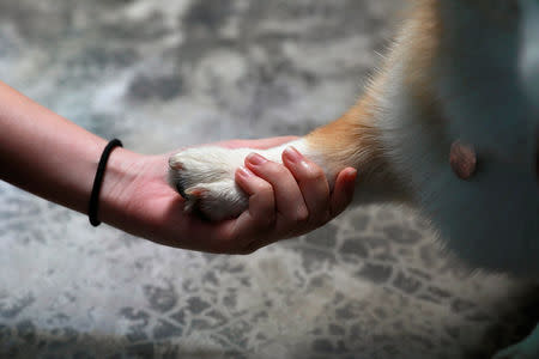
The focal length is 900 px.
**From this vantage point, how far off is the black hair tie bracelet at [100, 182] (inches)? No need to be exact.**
24

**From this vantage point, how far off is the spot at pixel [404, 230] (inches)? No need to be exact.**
29

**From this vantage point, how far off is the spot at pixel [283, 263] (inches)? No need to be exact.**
27

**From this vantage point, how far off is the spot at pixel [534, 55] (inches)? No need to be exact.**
17

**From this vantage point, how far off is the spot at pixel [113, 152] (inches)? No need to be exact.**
24

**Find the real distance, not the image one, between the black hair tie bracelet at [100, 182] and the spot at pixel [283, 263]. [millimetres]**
166

